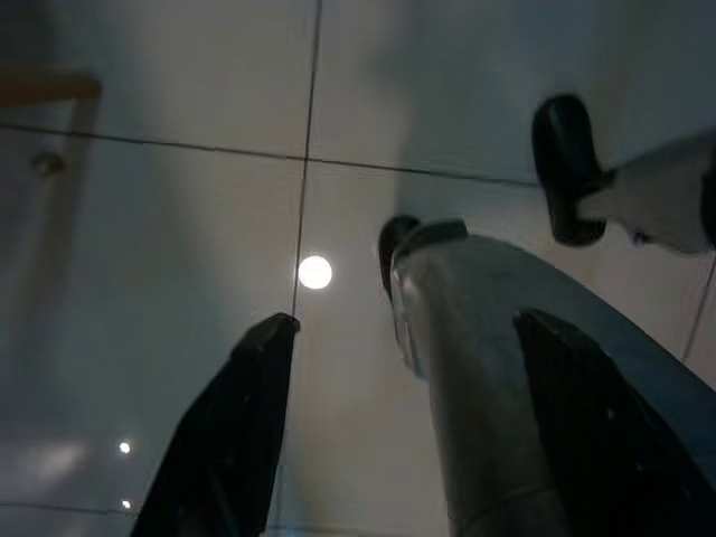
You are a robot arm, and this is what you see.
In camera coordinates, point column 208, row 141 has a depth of 56.8 cm.
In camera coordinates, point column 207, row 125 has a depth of 56.2 cm.
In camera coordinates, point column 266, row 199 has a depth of 59.0 cm.
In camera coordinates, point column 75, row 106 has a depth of 54.9 cm.
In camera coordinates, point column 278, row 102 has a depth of 55.5 cm.
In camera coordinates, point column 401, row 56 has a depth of 53.7 cm.
